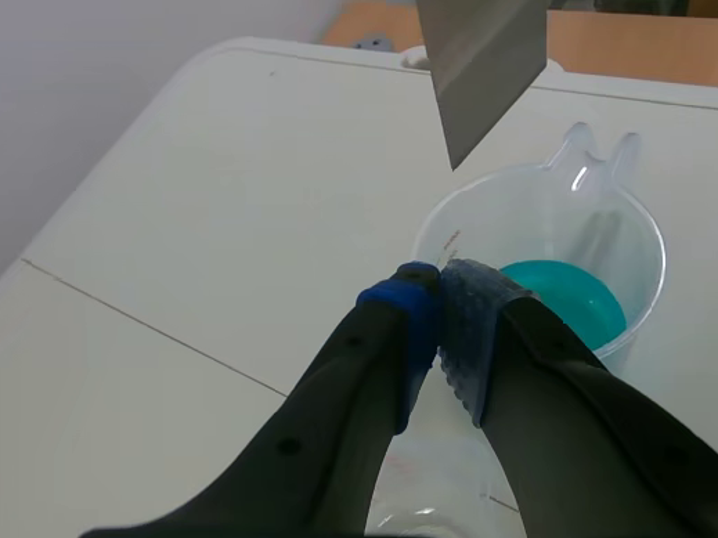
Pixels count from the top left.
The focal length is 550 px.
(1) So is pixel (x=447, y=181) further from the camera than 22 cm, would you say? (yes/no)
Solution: yes
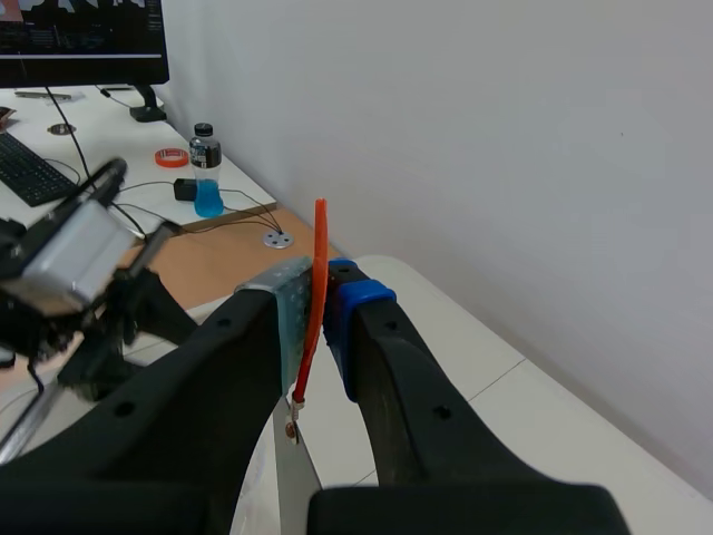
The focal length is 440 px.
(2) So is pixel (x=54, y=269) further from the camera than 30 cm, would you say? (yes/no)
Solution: no
